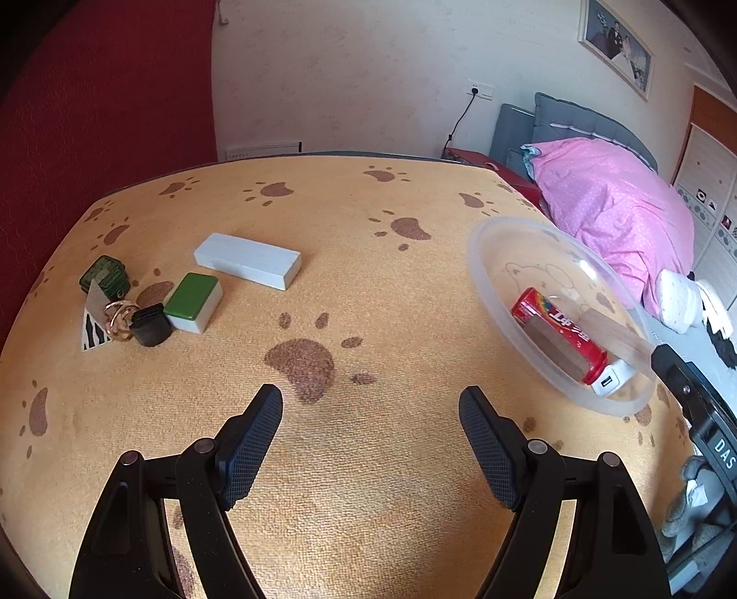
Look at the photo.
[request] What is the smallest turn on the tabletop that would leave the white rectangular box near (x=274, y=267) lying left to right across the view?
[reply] around 16 degrees
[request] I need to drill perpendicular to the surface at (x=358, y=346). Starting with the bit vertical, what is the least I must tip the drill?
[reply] around 0 degrees
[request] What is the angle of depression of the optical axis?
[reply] around 47 degrees
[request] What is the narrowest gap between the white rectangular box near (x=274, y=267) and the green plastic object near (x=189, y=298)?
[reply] around 2.1 centimeters
